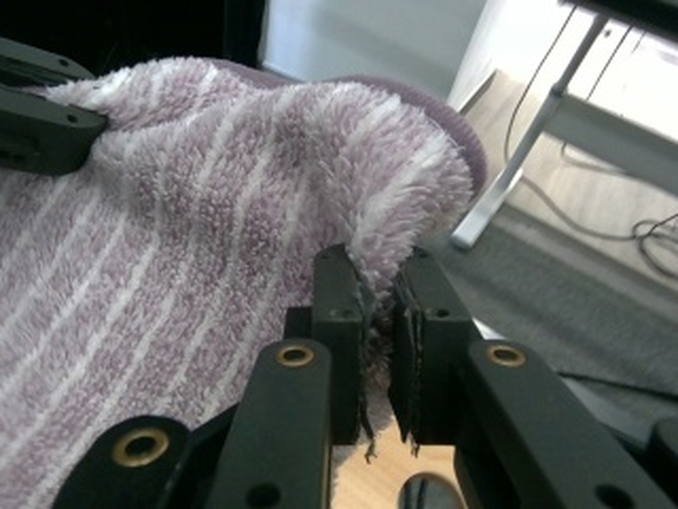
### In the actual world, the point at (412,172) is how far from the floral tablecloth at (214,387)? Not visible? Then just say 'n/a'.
n/a

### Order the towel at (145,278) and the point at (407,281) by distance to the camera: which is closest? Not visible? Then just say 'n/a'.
The point at (407,281), it seems.

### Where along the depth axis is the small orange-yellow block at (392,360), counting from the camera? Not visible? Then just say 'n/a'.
n/a

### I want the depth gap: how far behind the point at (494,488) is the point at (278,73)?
The point at (278,73) is farther by 65.0 inches.

